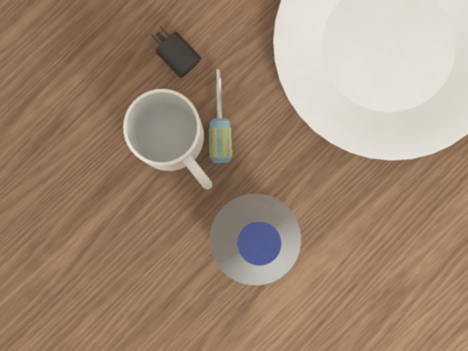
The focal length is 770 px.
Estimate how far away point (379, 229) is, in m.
0.827
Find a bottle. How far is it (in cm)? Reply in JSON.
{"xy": [255, 239], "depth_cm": 52.6}
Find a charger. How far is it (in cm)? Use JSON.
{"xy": [177, 53], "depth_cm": 81.2}
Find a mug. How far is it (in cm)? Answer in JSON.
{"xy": [166, 132], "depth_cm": 82.9}
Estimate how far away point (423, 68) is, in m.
0.832
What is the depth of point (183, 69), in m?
0.812
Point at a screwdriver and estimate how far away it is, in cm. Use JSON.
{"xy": [219, 129], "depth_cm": 81.1}
